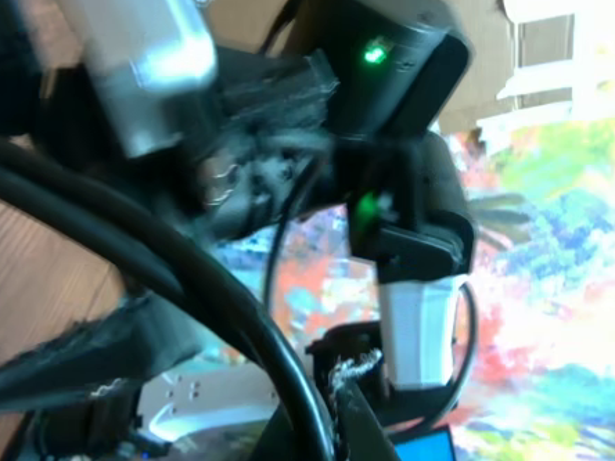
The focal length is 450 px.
The z-distance from the camera to the point at (495, 211) is 92.0 cm.
The segment joining the point at (119, 248) and the point at (54, 11) has a length of 85.9 cm.
The picture puts the point at (103, 330) at a depth of 13.7 cm.
Looking at the point at (395, 140) and the point at (54, 11), what sits nearer the lens is the point at (395, 140).
The z-distance from the camera to the point at (428, 38) is 17.2 cm.
The estimated distance from the point at (495, 211) to the point at (470, 98) is 25.5 cm.
The range from the camera to the point at (119, 248) is 7.9 cm.
